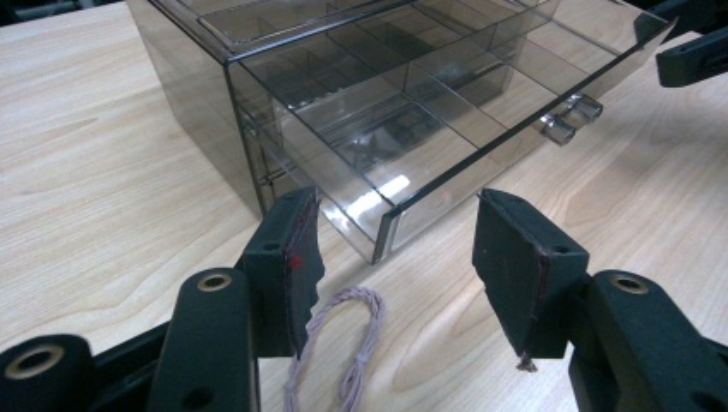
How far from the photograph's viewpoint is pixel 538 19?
262 mm

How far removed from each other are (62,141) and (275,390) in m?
0.232

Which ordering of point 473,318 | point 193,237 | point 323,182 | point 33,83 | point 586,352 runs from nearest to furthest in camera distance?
point 586,352
point 323,182
point 473,318
point 193,237
point 33,83

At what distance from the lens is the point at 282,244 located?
0.076 meters

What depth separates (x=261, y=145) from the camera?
0.167 metres

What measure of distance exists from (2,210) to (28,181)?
2.3 cm

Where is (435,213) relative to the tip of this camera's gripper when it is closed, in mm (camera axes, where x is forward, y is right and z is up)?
(14, 15, 5)

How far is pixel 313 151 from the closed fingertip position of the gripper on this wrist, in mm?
43

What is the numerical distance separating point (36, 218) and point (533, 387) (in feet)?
0.925

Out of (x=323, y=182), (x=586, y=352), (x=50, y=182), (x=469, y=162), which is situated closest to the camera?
(x=586, y=352)

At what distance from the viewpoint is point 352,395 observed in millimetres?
161

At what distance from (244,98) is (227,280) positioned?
102 millimetres

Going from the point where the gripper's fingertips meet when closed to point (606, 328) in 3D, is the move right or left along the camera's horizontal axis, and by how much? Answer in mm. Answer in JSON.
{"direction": "right", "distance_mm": 31}

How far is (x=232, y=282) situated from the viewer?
0.069 m

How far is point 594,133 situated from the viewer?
293mm

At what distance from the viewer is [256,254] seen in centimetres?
7.3

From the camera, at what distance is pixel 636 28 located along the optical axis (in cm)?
23.2

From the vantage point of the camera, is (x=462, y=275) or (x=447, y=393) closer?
(x=447, y=393)

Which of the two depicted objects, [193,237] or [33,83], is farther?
[33,83]

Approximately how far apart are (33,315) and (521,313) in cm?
22.1

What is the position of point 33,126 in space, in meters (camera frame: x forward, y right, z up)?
(0.265, -0.237, 0.058)

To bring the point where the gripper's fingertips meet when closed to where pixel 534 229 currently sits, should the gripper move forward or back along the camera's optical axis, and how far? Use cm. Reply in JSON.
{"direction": "back", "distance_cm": 3.3}

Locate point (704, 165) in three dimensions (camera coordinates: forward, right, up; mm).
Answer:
(274, 252, 30)

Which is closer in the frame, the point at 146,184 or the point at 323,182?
the point at 323,182

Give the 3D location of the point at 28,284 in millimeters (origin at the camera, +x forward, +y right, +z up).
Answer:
(190, -173, -40)

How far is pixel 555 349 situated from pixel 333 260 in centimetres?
14.1

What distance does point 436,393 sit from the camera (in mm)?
165
